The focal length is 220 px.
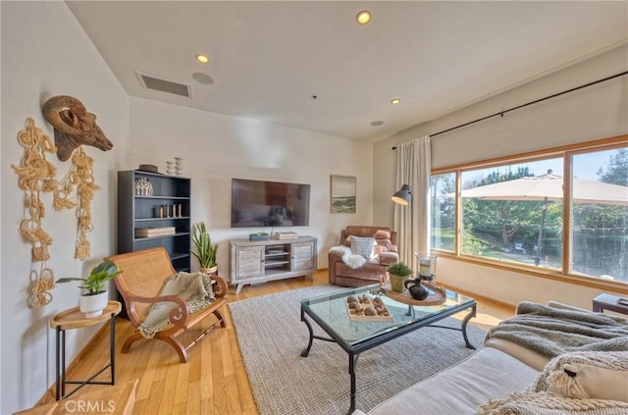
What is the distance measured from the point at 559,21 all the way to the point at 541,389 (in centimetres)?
269

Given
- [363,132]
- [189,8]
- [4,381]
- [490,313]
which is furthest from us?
[363,132]

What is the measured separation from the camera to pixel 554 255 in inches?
101

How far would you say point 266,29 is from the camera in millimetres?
1854

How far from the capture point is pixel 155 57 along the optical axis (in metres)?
2.20

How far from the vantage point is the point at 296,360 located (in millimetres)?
1781

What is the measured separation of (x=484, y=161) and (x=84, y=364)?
4.88 m

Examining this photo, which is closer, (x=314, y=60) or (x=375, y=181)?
(x=314, y=60)

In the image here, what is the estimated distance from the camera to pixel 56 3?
1.53 metres

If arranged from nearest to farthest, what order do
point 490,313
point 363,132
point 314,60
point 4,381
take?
point 4,381 → point 314,60 → point 490,313 → point 363,132

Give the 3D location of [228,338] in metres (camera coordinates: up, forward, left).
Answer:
(-1.28, 2.11, 0.83)

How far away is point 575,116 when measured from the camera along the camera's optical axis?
7.64 feet

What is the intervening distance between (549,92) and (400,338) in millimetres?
3223

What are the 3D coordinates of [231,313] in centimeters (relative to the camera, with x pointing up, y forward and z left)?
(-126, 258, 99)

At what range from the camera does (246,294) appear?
317cm

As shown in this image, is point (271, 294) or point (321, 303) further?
point (271, 294)

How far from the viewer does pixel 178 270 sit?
3016 mm

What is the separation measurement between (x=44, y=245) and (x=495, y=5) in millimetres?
3518

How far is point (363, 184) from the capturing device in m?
4.97

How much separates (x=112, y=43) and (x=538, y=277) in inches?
203

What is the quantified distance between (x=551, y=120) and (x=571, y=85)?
35cm

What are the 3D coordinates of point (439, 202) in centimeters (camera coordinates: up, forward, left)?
(9, 377, -218)

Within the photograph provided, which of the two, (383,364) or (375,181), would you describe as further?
(375,181)
